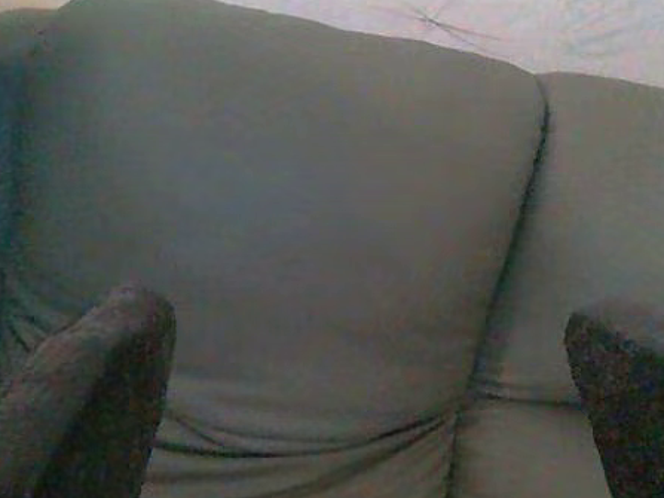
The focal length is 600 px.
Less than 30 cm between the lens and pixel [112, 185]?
nope

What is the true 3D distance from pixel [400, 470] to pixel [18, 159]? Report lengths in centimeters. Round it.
49 cm

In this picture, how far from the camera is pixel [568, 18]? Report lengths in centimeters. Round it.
76 cm

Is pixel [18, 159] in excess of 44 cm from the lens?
yep

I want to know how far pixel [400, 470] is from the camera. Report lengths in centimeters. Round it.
57 cm

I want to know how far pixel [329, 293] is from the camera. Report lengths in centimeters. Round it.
53 cm

